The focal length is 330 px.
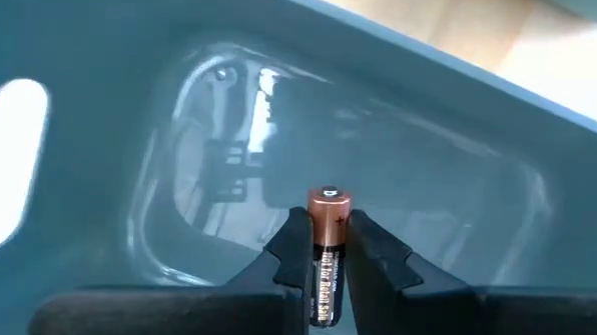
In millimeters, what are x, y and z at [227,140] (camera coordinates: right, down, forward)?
(-29, -11, 133)

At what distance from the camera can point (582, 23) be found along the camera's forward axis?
0.130 meters

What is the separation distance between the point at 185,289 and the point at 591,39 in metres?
0.176

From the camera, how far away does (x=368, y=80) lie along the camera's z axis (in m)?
0.118

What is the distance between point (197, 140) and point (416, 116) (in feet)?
0.290

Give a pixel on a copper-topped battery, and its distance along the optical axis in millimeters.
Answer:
(327, 252), 93 millimeters

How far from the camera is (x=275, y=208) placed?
0.139 m

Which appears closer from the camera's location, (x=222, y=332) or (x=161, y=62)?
(x=222, y=332)

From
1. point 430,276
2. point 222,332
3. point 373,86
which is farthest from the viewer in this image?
point 373,86

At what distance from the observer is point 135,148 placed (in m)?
0.128

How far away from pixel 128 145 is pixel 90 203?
0.025m

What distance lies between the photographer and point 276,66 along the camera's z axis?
126 mm

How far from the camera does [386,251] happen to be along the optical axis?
74 millimetres

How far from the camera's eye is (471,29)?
0.427 ft

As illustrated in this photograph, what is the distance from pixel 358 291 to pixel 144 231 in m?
0.098

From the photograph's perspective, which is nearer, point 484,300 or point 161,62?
point 484,300

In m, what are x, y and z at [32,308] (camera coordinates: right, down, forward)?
(-0.086, 0.045, 0.103)

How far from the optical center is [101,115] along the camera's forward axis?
105 millimetres
